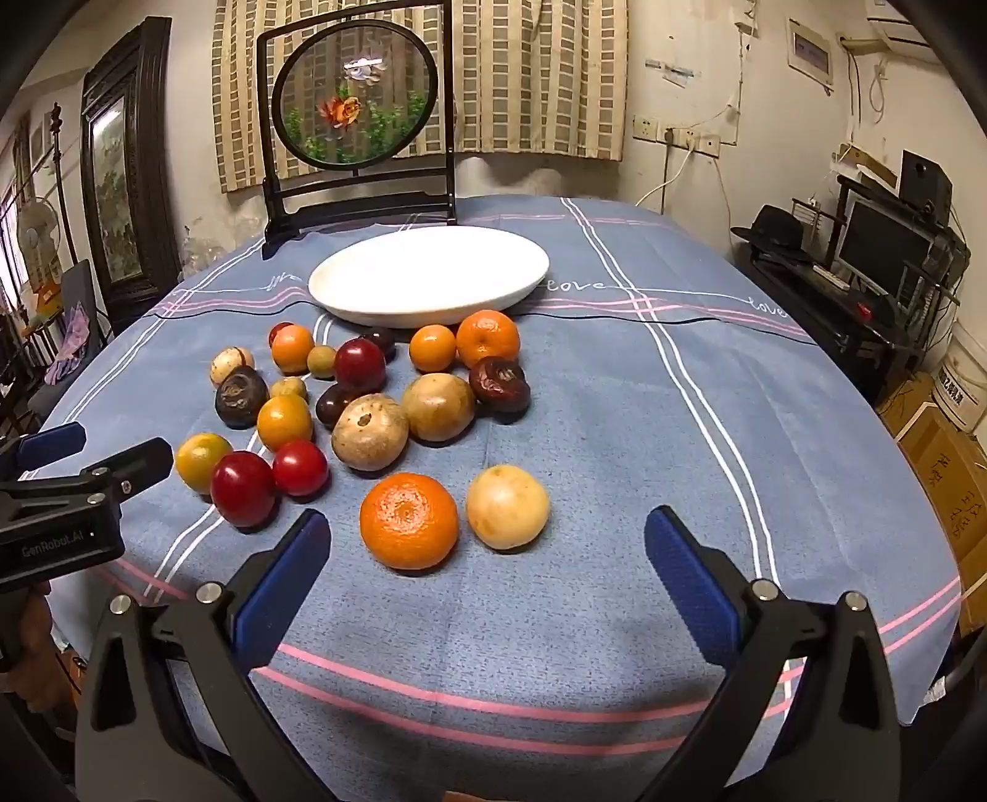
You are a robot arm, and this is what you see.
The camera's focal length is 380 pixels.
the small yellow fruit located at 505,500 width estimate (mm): 38
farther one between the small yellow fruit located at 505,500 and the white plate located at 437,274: white plate
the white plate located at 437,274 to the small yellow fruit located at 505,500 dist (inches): 12.9
